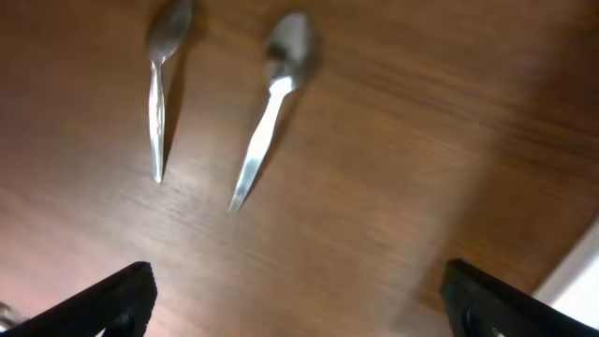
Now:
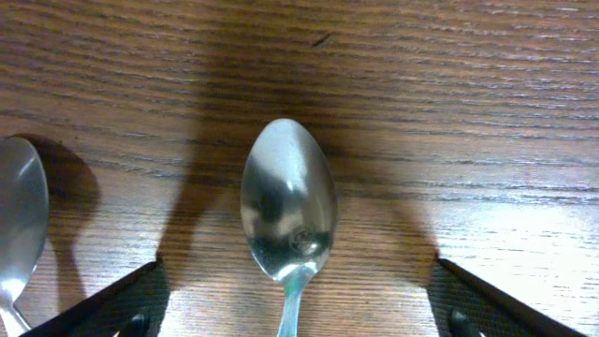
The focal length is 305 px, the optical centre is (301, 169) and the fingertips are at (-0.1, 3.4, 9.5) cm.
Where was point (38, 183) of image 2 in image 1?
[188, 12]
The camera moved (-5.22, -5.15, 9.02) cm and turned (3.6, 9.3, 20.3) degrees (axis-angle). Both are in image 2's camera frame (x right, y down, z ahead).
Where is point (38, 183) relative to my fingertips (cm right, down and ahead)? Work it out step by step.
Same point in image 1: (188, 12)
Lens distortion: small
Without the rotation = (188, 12) rotated by (-3.6, -9.3, -20.3) degrees = (83, 83)
Disparity in y = 83 - 183 = -100 px
Pixels from centre = 83 - 169 = -86 px
Depth = (focal length * move down - pixels from centre * move ahead) / disparity = (305 * (-5.15) - (-86) * 9.02) / (-100) = (-1570.75 - (-775.72)) / (-100) = -795.03 / (-100) = 8.0 cm
Right of the camera = (x - centre x) * depth / focal length = (38 - 301) * 8.0 / 305 = -6.9 cm
Down from the camera = (y - centre y) * depth / focal length = (183 - 169) * 8.0 / 305 = 0.4 cm
Offset = (right, down, depth) - fingertips = (-6.9, 0.4, 8.0) - (-0.1, 3.4, 9.5) = (-6.8, -3.0, -1.5) cm
Would the fingertips close on that exact spot? no
